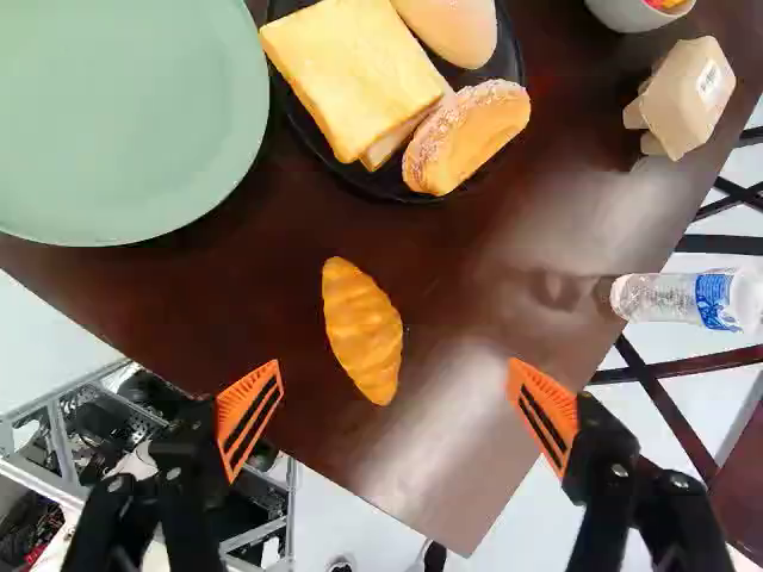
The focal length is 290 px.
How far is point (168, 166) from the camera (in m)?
0.223
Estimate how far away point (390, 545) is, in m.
1.158
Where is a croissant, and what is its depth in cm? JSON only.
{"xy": [361, 331], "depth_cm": 24.0}
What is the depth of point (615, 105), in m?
0.360
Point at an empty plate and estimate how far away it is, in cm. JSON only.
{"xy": [119, 119], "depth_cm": 21.2}
